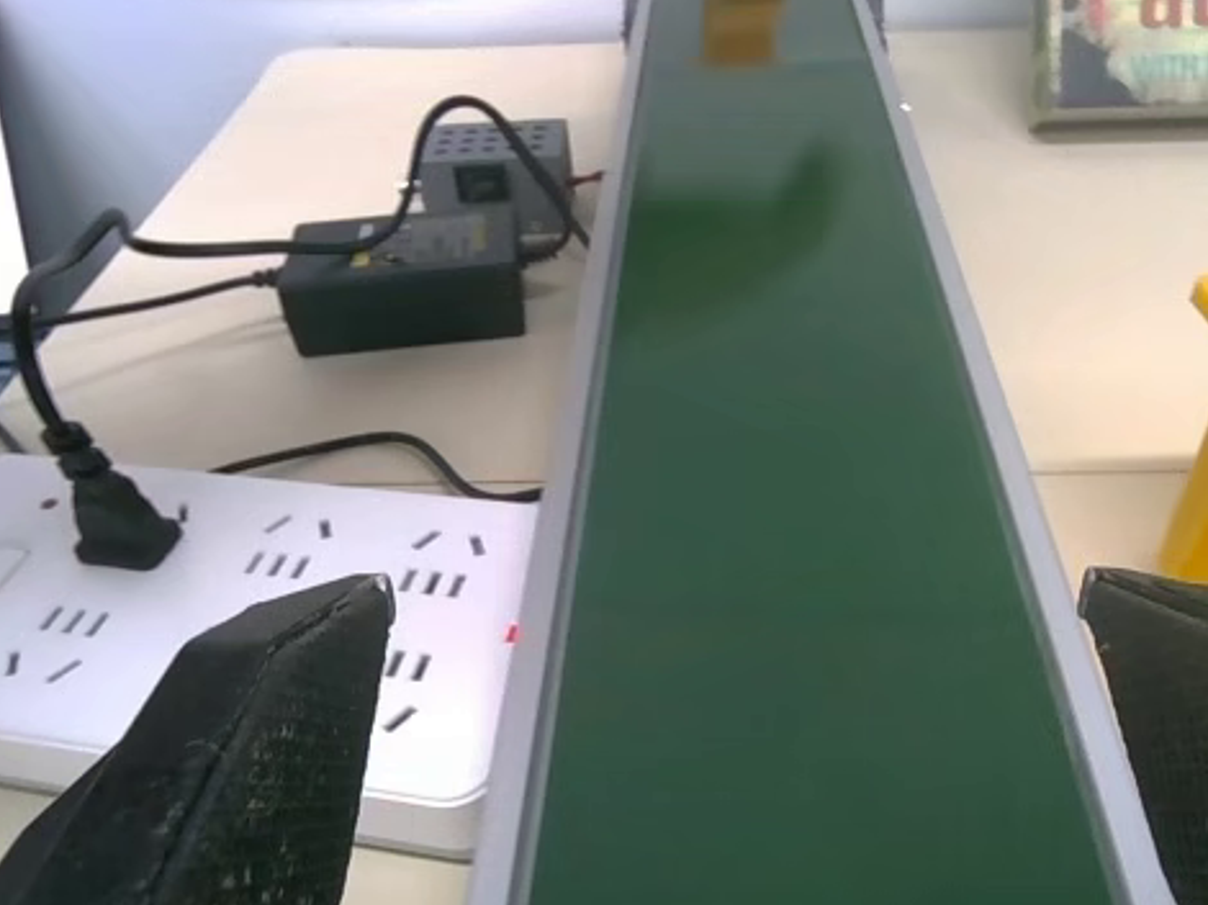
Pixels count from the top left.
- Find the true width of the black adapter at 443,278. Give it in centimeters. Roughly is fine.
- 4 cm.
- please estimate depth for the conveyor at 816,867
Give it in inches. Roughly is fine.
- 6 in.
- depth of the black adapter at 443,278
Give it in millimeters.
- 367 mm.
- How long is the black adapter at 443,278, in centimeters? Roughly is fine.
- 9 cm.
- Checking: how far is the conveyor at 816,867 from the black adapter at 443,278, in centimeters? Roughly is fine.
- 28 cm.
